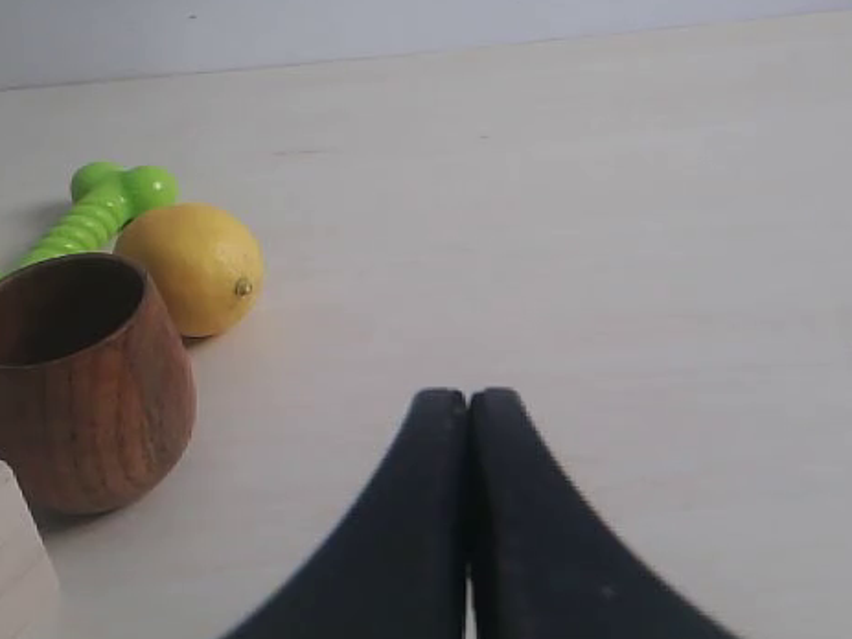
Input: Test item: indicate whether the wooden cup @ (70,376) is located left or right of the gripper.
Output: My answer: left.
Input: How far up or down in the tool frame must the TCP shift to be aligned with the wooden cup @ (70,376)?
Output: Move the gripper 8.0 cm down.
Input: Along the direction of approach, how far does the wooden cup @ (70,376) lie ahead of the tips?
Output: 15.3 cm forward.
